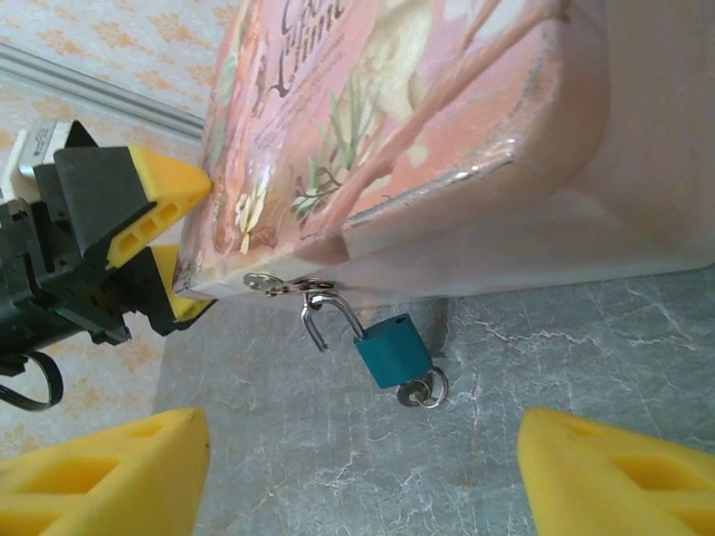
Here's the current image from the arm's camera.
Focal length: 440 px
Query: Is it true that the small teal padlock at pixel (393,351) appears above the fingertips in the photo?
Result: Yes.
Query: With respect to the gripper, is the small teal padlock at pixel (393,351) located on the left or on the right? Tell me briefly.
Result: Going by the photo, right.
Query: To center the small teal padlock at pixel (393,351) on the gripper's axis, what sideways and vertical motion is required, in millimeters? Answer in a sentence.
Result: Move 12 mm right and 31 mm down.
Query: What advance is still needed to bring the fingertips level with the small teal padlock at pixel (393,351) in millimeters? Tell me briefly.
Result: Looks like 68 mm.
